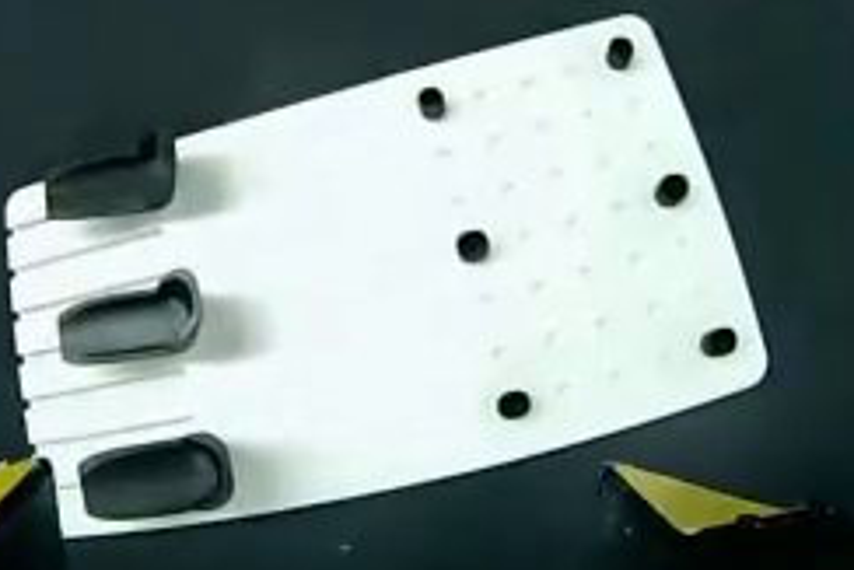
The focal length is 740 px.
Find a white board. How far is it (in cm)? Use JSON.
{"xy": [355, 358], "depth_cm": 27.5}
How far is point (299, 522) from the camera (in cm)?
26.9
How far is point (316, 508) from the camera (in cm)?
27.0
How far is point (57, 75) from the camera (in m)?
0.354
